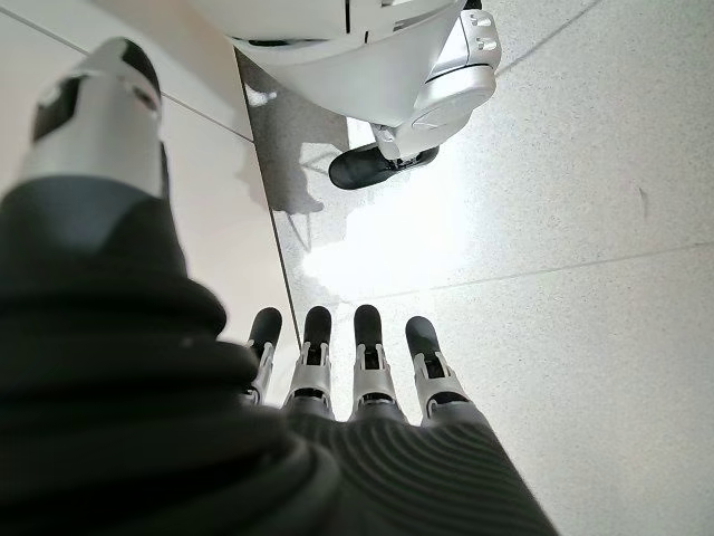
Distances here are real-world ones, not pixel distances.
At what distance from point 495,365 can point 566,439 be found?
0.593ft

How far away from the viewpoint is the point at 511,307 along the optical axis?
59.2 centimetres

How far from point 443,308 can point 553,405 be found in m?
0.255

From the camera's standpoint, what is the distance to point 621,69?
523mm

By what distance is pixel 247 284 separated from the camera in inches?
15.28

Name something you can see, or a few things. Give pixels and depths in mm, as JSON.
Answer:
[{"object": "pale speckled tile floor", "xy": [580, 223], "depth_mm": 562}]

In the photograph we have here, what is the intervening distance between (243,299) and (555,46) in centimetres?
56.3

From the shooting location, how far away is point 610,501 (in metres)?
0.633

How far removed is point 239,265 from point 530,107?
48.5 centimetres

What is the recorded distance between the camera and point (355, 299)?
60.3cm

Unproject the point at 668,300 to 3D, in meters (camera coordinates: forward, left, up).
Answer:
(0.574, -0.533, -0.087)

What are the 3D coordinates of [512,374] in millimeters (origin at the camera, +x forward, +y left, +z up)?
(611, -305, -219)

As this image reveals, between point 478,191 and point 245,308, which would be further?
point 478,191

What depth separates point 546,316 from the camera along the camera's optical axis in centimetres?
59.1

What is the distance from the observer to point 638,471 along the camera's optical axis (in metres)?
0.622

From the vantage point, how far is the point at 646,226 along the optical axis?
55.7cm
